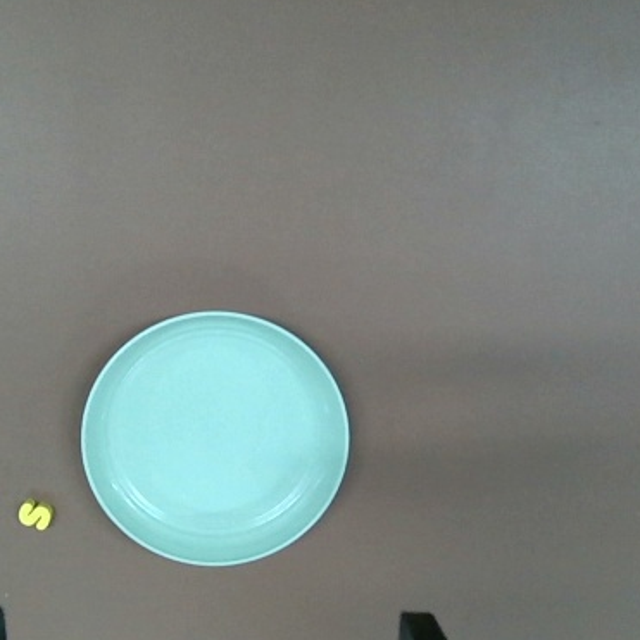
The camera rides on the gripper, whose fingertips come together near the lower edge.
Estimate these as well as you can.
[request] If the end effector travels 70 cm straight along where it's pointed, does it stop short of the blue plate at column 216, row 420? Format: JSON
[reply] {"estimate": false}
